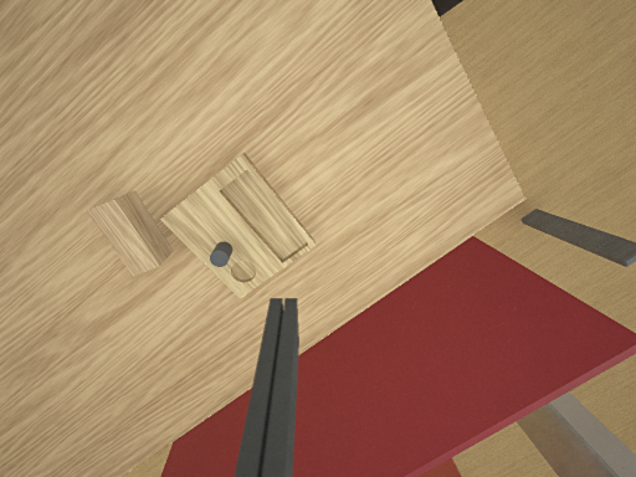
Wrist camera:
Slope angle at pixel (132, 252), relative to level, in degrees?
0°
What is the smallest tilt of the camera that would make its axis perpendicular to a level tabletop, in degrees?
22°
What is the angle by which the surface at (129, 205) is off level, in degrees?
90°
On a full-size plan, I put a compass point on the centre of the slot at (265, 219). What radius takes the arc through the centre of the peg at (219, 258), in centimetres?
7.8 cm
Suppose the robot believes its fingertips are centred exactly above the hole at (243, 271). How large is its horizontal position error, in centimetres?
16.4 cm
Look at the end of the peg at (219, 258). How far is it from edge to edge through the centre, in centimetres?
2.5 cm
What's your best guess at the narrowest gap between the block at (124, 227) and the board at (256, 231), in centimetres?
1.8 cm
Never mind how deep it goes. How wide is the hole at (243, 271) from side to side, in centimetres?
3.7 cm
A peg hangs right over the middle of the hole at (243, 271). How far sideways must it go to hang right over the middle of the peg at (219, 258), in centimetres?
4.6 cm
